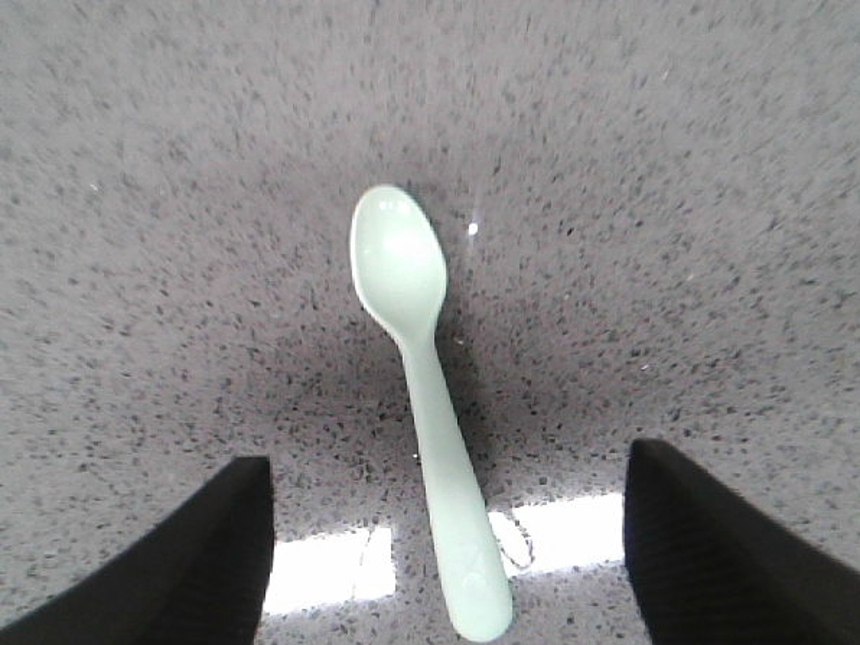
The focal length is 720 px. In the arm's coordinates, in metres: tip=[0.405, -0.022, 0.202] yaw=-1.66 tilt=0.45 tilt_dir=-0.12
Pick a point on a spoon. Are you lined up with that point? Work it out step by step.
Spoon: at (396, 256)
Spot straight below the gripper: (430, 431)
Error right in the image ≈ -0.013 m
Error up in the image ≈ 0.062 m
Image right, in the arm's axes = (cos(yaw), sin(yaw)) = (cos(-1.66), sin(-1.66)) = (-0.089, -0.996)
Image up, in the arm's axes = (-sin(yaw), cos(yaw)) = (0.996, -0.089)
Move = error right × image right + error up × image up = -0.013 × (-0.089, -0.996) + 0.062 × (0.996, -0.089) = (0.063, 0.007) m
Target = tip + move = (0.405, -0.022) + (0.063, 0.007) = (0.468, -0.015) m
Length of the move = √(0.063² + 0.007²) = 0.063 m
Lined up (within 0.02 m)? 0.063 ≥ 0.02, so no
